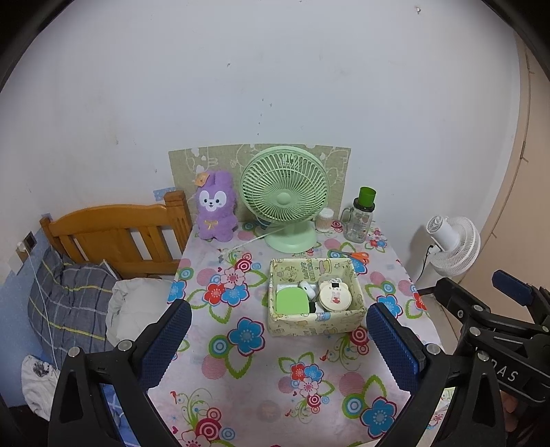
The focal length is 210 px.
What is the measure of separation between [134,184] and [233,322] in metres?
0.61

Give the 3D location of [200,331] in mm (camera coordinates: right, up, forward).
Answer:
(-180, -214, 440)

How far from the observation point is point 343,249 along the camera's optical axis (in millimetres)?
669

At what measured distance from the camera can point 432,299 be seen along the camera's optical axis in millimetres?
1300

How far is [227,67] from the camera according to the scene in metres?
0.43

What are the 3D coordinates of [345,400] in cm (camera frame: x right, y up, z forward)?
(13.7, -32.4, 32.0)

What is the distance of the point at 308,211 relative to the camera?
0.52 meters

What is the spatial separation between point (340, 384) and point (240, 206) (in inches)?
24.79

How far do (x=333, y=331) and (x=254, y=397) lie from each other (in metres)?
0.22

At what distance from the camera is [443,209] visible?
811mm

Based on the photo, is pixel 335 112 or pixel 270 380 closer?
pixel 270 380

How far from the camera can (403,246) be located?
0.94 meters

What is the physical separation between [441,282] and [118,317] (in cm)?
76.9

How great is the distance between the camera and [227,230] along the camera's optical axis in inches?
26.28

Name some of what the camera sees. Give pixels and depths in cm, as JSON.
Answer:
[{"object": "green case", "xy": [292, 300], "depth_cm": 46.9}, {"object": "floral table", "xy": [241, 378], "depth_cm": 36.2}, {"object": "round rabbit-print compact", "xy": [334, 296], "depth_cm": 44.5}]

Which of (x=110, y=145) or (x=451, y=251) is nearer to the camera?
(x=110, y=145)

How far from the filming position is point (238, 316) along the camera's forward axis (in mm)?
480

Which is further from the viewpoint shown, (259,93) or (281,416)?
(259,93)
